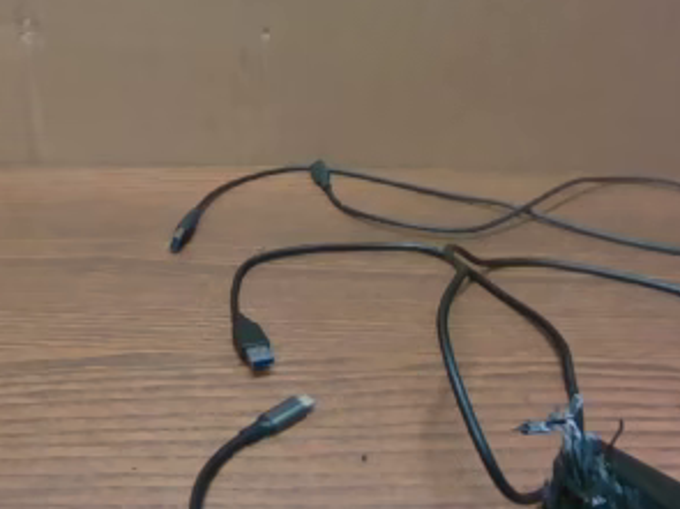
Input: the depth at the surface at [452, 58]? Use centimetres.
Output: around 60.7 cm
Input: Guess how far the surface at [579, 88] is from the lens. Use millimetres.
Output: around 631 mm
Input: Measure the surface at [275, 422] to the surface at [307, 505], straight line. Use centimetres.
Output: around 4.6 cm
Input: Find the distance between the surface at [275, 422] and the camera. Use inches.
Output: around 14.2 in
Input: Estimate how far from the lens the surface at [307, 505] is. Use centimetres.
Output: around 32.8 cm
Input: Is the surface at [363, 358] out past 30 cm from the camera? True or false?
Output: true
